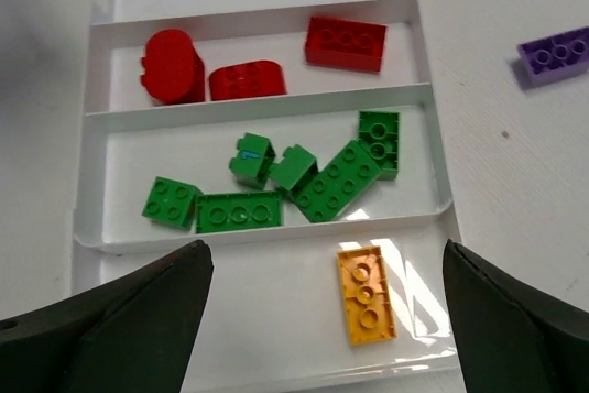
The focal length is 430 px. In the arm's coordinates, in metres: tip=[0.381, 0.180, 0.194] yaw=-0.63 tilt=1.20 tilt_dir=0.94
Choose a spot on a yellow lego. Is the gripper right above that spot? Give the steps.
Yellow lego: pixel (362, 270)
Going straight down, the gripper lands at: (333, 299)
Error right in the picture ≈ 0.021 m
Error up in the picture ≈ 0.020 m
Picture right, in the arm's axes = (cos(yaw), sin(yaw)) = (cos(-0.63), sin(-0.63)) = (0.808, -0.589)
Picture up, in the arm's axes = (-sin(yaw), cos(yaw)) = (0.589, 0.808)
Move = error right × picture right + error up × picture up = 0.021 × (0.808, -0.589) + 0.020 × (0.589, 0.808) = (0.029, 0.004) m
New position = tip + move = (0.381, 0.180) + (0.029, 0.004) = (0.410, 0.184) m
Length of the move = √(0.029² + 0.004²) = 0.029 m
Lined up (within 0.02 m)? 0.029 ≥ 0.02, so no
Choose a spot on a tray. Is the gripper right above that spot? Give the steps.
Tray: pixel (272, 336)
Going straight down, the gripper lands at: (333, 299)
Error right in the picture ≈ -0.043 m
Error up in the picture ≈ -0.026 m
Picture right, in the arm's axes = (cos(yaw), sin(yaw)) = (cos(-0.63), sin(-0.63)) = (0.808, -0.589)
Picture up, in the arm's axes = (-sin(yaw), cos(yaw)) = (0.589, 0.808)
Move = error right × picture right + error up × picture up = -0.043 × (0.808, -0.589) + (-0.026) × (0.589, 0.808) = (-0.050, 0.004) m
New position = tip + move = (0.381, 0.180) + (-0.050, 0.004) = (0.331, 0.184) m
Length of the move = √((-0.050)² + 0.004²) = 0.050 m
Lined up (within 0.02 m)? 0.050 ≥ 0.02, so no
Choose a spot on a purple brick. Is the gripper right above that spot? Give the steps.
Purple brick: pixel (563, 55)
Going straight down, the gripper lands at: (333, 299)
Error right in the picture ≈ 0.186 m
Error up in the picture ≈ 0.198 m
Picture right, in the arm's axes = (cos(yaw), sin(yaw)) = (cos(-0.63), sin(-0.63)) = (0.808, -0.589)
Picture up, in the arm's axes = (-sin(yaw), cos(yaw)) = (0.589, 0.808)
Move = error right × picture right + error up × picture up = 0.186 × (0.808, -0.589) + 0.198 × (0.589, 0.808) = (0.267, 0.050) m
New position = tip + move = (0.381, 0.180) + (0.267, 0.050) = (0.648, 0.230) m
Length of the move = √(0.267² + 0.050²) = 0.272 m
Lined up (within 0.02 m)? 0.272 ≥ 0.02, so no
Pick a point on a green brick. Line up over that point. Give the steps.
Green brick: pixel (352, 171)
Going straight down, the gripper lands at: (333, 299)
Error right in the picture ≈ 0.013 m
Error up in the picture ≈ 0.087 m
Picture right, in the arm's axes = (cos(yaw), sin(yaw)) = (cos(-0.63), sin(-0.63)) = (0.808, -0.589)
Picture up, in the arm's axes = (-sin(yaw), cos(yaw)) = (0.589, 0.808)
Move = error right × picture right + error up × picture up = 0.013 × (0.808, -0.589) + 0.087 × (0.589, 0.808) = (0.062, 0.063) m
New position = tip + move = (0.381, 0.180) + (0.062, 0.063) = (0.443, 0.243) m
Length of the move = √(0.062² + 0.063²) = 0.088 m
Lined up to begin with (within 0.02 m)? 0.088 ≥ 0.02, so no
